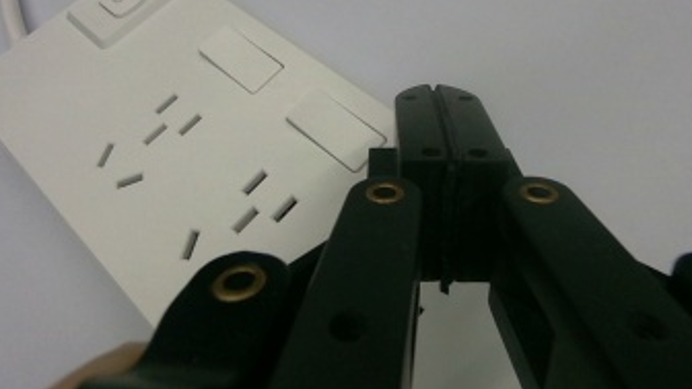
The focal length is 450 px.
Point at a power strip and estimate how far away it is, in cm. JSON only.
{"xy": [184, 132], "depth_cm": 13.7}
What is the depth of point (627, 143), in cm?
14.7
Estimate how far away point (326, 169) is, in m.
0.126
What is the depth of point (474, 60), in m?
0.170
